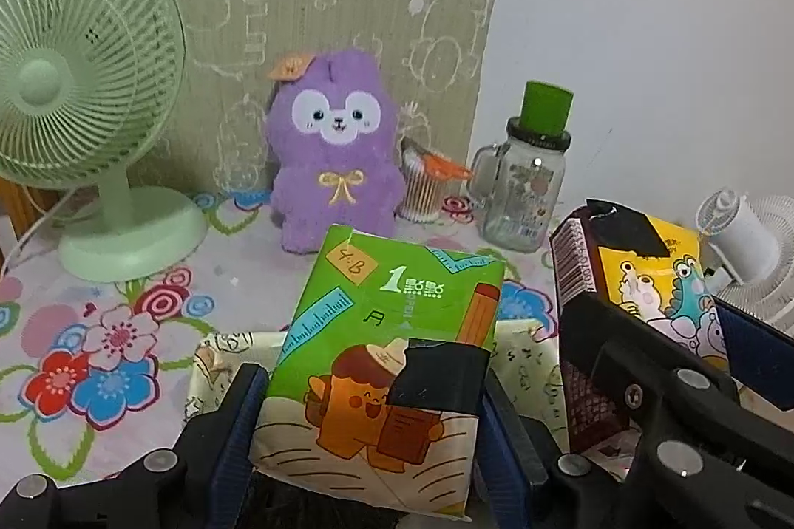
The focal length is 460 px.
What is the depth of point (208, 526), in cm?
6.5
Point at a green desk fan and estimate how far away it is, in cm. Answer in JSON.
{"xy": [60, 52], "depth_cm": 23.8}
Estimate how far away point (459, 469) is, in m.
0.09
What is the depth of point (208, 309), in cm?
38.1
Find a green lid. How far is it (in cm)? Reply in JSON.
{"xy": [545, 102], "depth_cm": 41.6}
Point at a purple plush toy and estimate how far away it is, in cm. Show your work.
Pixel: (331, 122)
Endpoints: (276, 157), (392, 142)
Span in pixels = √((392 − 276)² + (157 − 142)²) = 117 px
Physical span ≈ 12.0 cm
Distance = focal length × physical span / span in pixels = 460 × 12.0 / 117 = 47.2 cm
